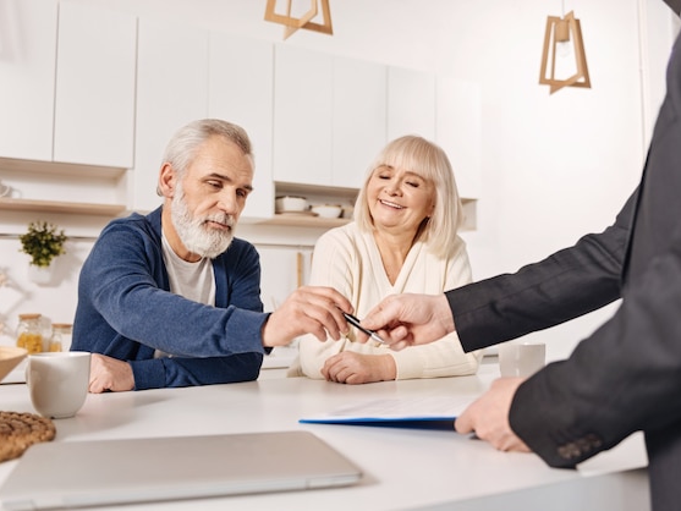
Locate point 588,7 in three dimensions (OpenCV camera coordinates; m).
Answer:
(1.69, -1.69, 4.35)

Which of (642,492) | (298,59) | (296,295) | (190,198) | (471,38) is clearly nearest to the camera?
(642,492)

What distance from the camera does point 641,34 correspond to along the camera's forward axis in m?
4.32

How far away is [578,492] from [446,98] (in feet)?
11.0

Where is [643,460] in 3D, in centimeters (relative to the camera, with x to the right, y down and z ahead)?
(34, 23, 72)

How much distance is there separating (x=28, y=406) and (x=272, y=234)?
2.54 metres

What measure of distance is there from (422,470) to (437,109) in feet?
10.7

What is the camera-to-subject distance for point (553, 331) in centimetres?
423

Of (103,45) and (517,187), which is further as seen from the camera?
(517,187)

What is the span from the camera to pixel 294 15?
367cm

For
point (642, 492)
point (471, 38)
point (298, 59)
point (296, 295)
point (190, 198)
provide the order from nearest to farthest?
point (642, 492), point (296, 295), point (190, 198), point (298, 59), point (471, 38)

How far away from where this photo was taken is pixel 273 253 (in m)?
3.54

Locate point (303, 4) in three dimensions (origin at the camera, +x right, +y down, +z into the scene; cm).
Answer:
(-21, -141, 363)

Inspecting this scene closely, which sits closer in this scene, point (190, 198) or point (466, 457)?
point (466, 457)

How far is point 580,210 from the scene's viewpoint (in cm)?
428

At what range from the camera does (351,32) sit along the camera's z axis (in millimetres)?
3806

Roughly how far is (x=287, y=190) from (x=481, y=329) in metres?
2.59

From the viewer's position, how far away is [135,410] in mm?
1017

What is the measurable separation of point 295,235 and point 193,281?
1865mm

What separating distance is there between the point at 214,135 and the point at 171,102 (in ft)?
4.81

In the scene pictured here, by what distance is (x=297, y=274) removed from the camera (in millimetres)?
3565

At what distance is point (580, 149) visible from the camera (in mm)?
4318

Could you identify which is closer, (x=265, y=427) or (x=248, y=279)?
(x=265, y=427)
